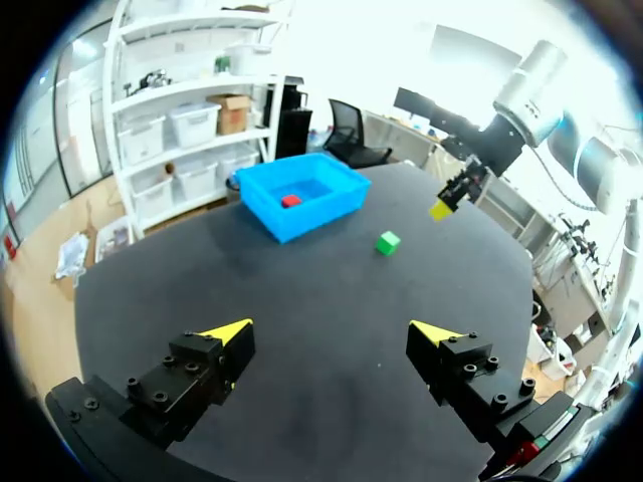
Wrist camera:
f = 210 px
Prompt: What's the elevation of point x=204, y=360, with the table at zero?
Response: 7.0 inches

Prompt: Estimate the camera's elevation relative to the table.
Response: 10.2 inches

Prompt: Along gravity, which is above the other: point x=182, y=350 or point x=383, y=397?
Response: point x=182, y=350

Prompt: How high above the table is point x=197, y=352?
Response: 7.1 inches

